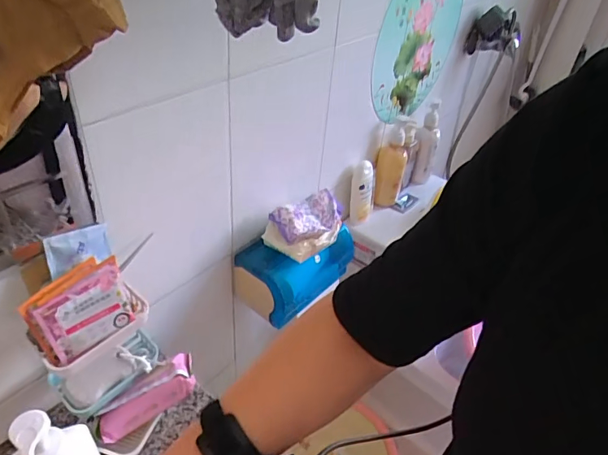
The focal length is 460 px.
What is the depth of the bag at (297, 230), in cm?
87.2
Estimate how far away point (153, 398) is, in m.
0.62
